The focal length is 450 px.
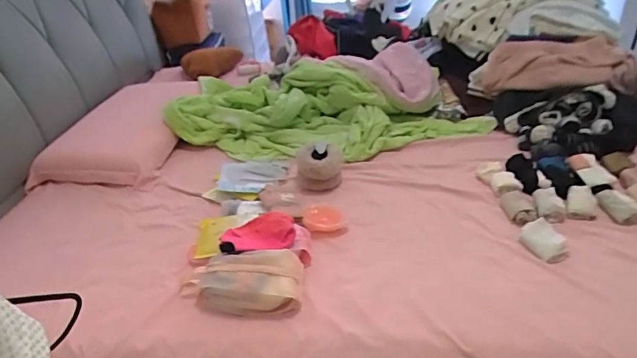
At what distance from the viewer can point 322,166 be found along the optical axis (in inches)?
52.64

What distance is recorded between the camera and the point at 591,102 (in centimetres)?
136.9

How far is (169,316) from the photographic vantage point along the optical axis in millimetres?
1009

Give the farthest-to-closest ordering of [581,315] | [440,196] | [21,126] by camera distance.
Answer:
[21,126]
[440,196]
[581,315]

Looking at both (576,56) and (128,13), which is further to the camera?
(128,13)

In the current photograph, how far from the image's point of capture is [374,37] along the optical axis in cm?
232.3

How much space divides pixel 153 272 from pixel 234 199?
1.073 ft

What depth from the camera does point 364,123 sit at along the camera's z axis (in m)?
1.56

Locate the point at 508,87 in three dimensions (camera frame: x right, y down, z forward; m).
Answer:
(0.657, -0.317, 1.549)

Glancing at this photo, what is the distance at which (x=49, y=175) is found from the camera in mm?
1560

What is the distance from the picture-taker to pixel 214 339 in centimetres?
94.2

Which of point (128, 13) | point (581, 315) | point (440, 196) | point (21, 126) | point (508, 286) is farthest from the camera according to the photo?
point (128, 13)

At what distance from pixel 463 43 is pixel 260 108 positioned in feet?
2.62

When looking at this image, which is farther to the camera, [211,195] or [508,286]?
[211,195]

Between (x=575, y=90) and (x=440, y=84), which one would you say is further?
(x=440, y=84)

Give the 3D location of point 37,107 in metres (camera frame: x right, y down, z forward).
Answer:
(-1.027, -0.260, 1.638)

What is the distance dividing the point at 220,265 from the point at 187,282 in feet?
0.39

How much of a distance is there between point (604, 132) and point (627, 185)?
24.3 cm

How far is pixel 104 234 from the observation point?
1287 millimetres

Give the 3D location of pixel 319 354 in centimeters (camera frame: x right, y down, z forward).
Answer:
(0.1, 35.4, 89.7)

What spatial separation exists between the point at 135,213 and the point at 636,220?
1.36m

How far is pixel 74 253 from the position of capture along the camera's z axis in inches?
49.84

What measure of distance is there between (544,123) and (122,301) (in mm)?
1297
